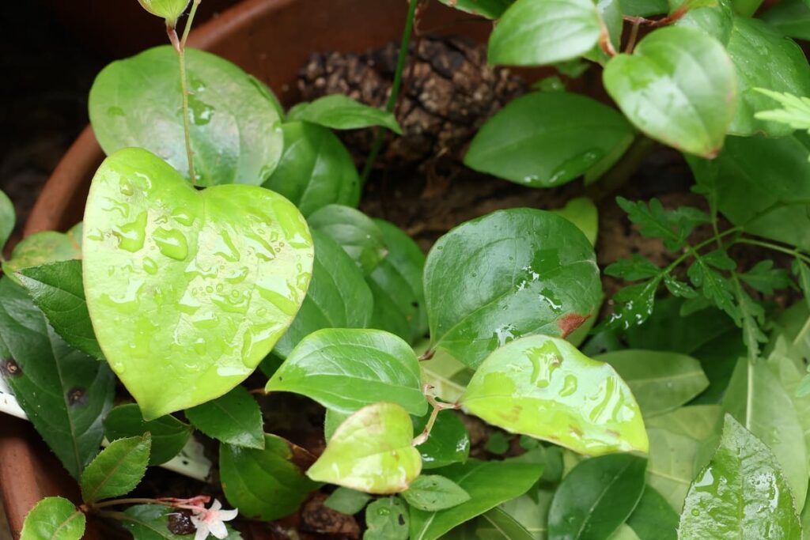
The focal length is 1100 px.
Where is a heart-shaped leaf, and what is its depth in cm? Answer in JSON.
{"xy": [187, 279], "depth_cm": 24.3}
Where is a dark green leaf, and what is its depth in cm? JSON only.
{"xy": [212, 115], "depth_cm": 30.0}
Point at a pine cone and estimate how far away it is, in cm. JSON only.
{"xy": [425, 96], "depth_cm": 36.0}
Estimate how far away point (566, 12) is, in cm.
24.0
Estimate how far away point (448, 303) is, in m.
0.281
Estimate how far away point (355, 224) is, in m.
0.308
